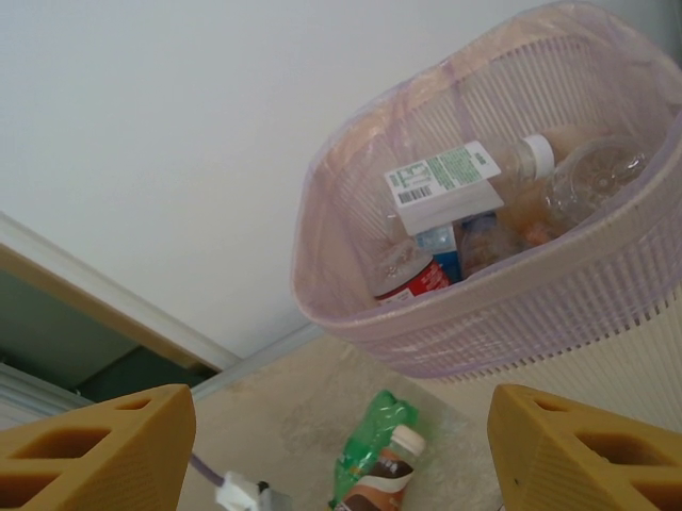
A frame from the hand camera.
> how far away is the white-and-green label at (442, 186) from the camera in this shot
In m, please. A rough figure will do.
Maybe 0.36 metres.
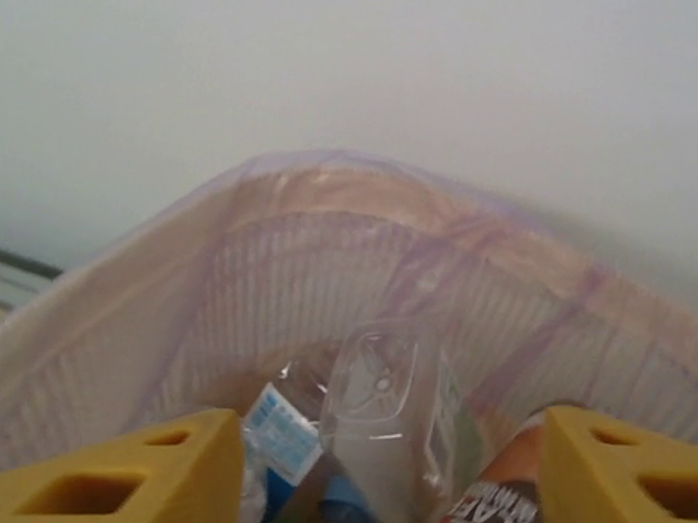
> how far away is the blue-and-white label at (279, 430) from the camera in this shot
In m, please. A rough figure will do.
Maybe 0.28 metres.
